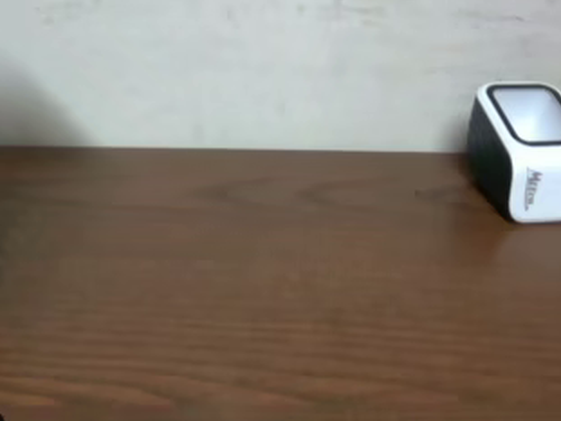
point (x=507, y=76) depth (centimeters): 58
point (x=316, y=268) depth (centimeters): 42
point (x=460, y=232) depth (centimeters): 48
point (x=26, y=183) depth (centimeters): 52
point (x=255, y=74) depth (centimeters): 56
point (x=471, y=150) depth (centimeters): 56
